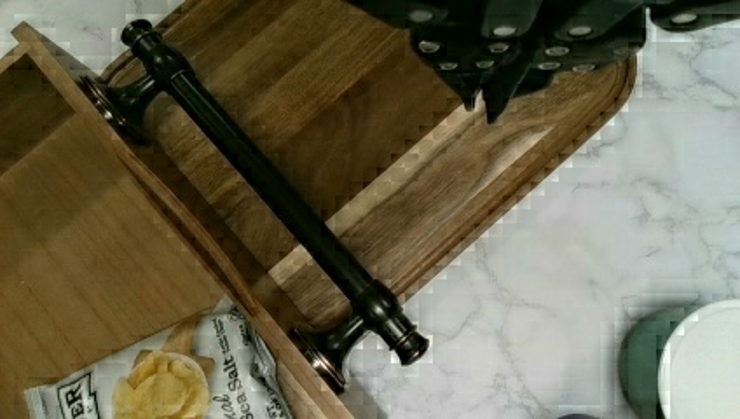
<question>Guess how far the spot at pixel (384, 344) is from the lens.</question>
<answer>around 0.425 m</answer>
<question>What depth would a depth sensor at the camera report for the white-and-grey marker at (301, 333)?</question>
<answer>not in frame</answer>
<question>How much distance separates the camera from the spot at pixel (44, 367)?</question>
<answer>around 0.404 m</answer>
